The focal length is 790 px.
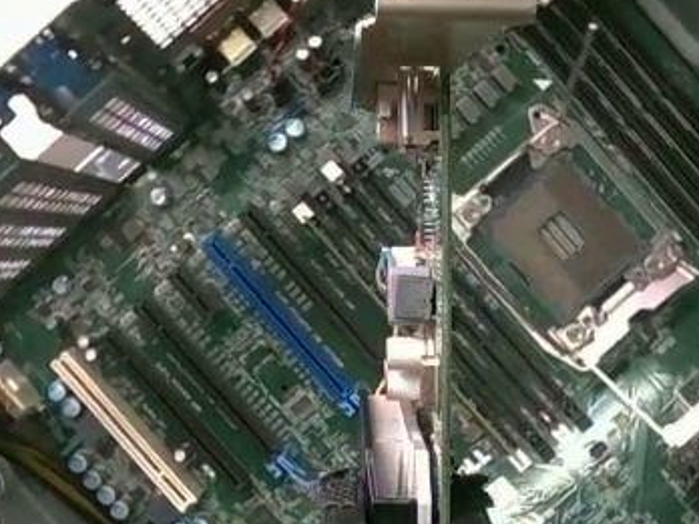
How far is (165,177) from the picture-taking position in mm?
348

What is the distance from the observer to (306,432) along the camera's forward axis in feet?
1.141

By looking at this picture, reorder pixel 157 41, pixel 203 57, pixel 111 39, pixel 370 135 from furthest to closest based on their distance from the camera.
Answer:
1. pixel 370 135
2. pixel 203 57
3. pixel 157 41
4. pixel 111 39

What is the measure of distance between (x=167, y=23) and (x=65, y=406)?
0.169 meters

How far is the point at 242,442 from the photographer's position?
0.348m

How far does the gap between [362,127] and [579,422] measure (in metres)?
0.159

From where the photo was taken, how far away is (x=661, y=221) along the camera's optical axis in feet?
1.126

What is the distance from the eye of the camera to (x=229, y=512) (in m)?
0.348

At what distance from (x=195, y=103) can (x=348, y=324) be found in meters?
0.116

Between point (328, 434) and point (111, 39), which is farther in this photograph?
point (328, 434)

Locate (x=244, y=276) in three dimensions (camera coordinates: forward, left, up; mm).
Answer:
(340, 45, -6)

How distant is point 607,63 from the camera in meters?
0.343

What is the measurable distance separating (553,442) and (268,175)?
0.170 metres

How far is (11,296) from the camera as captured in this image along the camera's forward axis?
35.1cm

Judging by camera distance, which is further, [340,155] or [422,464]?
[340,155]

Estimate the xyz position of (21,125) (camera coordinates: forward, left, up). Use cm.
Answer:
(24.2, 10.0, 4.2)

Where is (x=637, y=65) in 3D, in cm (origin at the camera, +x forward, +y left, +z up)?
(34.2, -12.6, 8.6)

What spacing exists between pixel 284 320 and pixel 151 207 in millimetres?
77

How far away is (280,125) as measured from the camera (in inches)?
13.62

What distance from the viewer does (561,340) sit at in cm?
34.3

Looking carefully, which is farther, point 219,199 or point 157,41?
point 219,199

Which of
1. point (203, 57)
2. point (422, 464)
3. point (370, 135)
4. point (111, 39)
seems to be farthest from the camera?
point (370, 135)

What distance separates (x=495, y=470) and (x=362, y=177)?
141mm
